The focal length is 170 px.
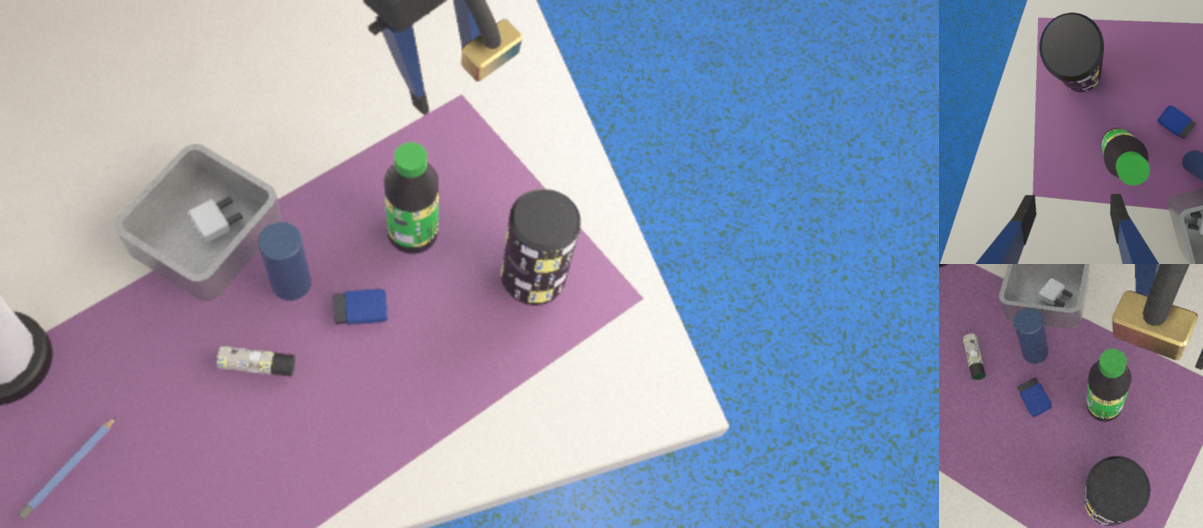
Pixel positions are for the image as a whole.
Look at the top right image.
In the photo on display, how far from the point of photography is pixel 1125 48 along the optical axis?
276mm

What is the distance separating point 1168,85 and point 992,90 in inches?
46.74

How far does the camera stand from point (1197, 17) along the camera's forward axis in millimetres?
255

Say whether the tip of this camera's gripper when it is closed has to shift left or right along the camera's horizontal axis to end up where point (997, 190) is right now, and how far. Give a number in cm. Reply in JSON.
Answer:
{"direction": "left", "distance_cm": 14.1}

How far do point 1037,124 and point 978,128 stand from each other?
1.118 meters

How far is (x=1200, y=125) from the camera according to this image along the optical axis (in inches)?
10.73

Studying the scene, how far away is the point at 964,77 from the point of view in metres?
1.238

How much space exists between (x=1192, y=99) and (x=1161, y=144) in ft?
0.293

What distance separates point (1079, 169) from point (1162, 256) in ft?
0.742

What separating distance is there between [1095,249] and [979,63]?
129.1 cm

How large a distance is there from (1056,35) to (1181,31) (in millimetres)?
217

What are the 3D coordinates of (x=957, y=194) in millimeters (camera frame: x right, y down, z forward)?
(-833, 467, 1361)

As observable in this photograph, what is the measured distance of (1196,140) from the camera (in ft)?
0.906

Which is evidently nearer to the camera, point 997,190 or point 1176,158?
point 1176,158

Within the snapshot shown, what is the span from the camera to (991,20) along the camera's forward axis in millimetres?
1162

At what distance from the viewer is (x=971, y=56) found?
3.974 feet

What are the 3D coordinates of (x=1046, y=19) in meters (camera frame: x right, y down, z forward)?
(-0.039, -0.185, 0.290)

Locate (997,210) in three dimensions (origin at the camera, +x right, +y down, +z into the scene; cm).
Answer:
(-14.0, 15.2, 34.8)

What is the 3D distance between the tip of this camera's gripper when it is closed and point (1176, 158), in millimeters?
241

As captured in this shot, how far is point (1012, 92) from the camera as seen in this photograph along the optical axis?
31.4cm

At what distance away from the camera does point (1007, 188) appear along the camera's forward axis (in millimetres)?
339
